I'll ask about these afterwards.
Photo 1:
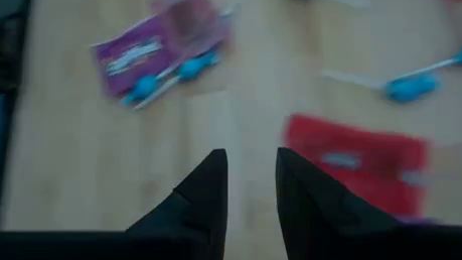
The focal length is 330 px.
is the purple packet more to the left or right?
Left
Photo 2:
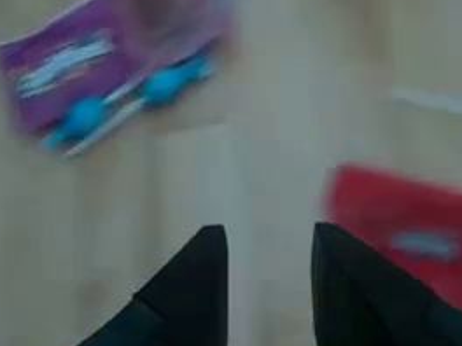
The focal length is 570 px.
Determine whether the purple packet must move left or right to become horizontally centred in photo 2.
Right
